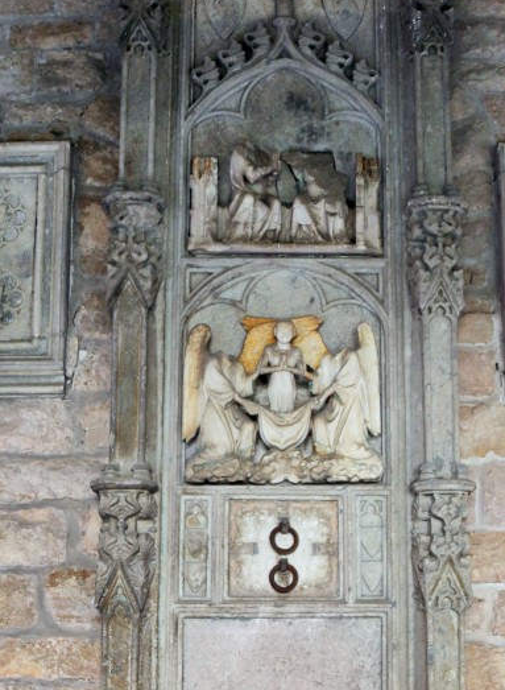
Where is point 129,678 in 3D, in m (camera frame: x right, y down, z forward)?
(-0.46, 1.26, 5.52)

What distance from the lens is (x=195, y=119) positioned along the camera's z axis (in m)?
6.39

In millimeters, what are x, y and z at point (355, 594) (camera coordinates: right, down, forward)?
(402, 974, 5729)

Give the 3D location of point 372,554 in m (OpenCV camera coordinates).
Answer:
(0.47, 0.83, 5.78)

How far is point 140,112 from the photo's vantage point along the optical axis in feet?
20.5

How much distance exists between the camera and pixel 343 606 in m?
5.72

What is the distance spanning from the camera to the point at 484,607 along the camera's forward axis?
581cm

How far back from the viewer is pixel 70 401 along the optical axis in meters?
6.14

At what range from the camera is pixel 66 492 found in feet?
19.7

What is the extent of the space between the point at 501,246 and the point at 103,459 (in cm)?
190

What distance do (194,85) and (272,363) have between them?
1.33m

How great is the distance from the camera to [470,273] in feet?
20.5

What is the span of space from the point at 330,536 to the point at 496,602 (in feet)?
2.34

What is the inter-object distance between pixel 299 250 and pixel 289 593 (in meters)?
1.43

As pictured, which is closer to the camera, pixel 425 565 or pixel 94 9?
pixel 425 565

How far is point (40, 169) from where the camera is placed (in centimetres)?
640

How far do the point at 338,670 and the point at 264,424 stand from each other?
1012 mm

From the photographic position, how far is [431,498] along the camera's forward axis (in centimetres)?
564

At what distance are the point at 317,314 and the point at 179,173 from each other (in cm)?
85
